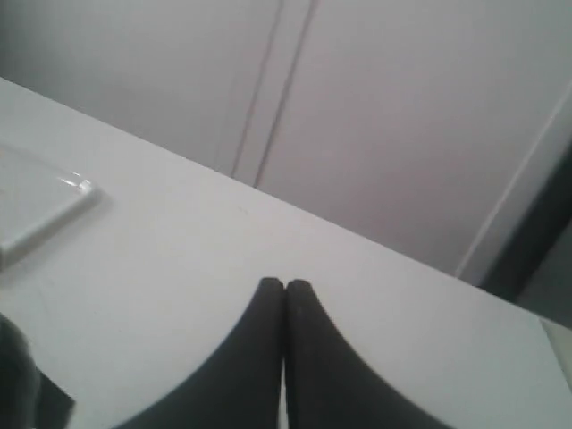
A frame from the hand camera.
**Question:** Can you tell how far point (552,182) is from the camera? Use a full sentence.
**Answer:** From the lens, point (552,182) is about 82.5 centimeters away.

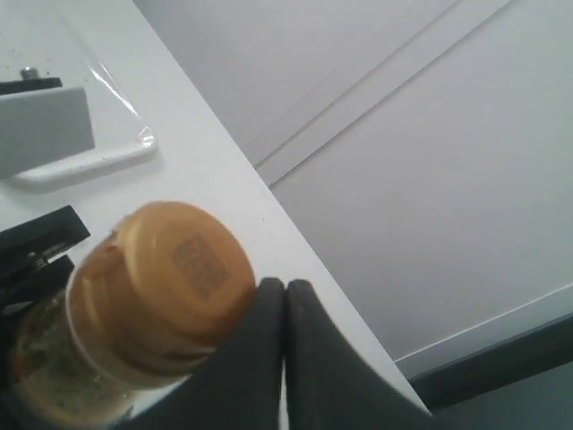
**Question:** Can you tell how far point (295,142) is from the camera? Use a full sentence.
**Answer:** From the lens, point (295,142) is about 104.2 centimeters away.

